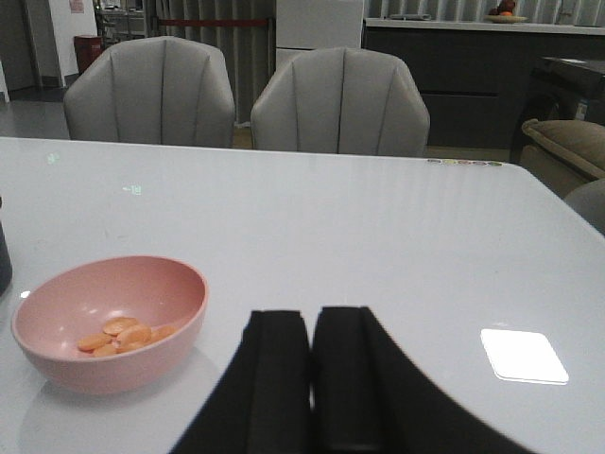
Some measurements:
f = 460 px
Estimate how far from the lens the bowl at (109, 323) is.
About 387 millimeters from the camera.
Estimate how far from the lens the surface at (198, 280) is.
About 380 millimeters from the camera.
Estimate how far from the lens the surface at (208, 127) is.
About 1316 millimeters from the camera.
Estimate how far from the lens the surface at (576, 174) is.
About 1329 millimeters from the camera.
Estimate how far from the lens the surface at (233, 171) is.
About 797 millimeters from the camera.
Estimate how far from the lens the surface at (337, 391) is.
About 86 millimeters from the camera.
